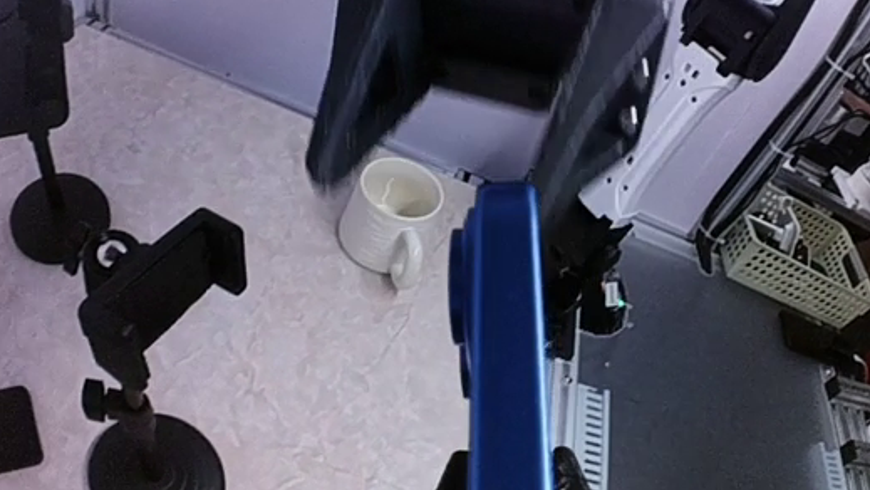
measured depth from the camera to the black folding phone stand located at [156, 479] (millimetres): 351
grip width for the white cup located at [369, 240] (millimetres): 89
